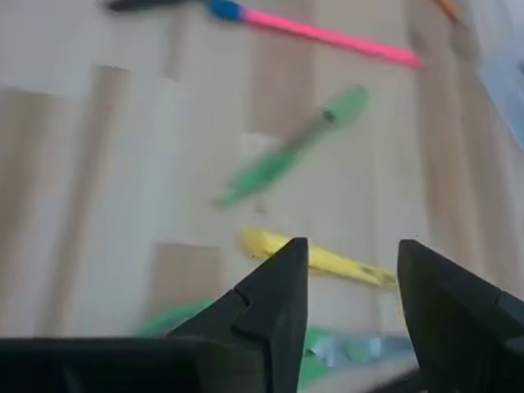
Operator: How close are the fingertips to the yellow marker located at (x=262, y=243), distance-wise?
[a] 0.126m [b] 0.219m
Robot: a
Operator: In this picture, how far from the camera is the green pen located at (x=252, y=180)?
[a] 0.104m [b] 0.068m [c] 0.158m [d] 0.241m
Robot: d
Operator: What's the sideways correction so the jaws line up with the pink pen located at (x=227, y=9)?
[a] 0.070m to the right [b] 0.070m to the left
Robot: b
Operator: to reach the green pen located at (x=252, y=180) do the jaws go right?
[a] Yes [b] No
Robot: b
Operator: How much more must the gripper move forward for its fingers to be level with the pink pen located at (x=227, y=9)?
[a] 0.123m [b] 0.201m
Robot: b
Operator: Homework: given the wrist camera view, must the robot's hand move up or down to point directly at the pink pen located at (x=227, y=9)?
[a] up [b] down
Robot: a
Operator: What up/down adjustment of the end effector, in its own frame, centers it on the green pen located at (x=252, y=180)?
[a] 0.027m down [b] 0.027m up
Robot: a
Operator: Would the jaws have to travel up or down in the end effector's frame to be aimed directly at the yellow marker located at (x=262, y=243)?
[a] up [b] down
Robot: b
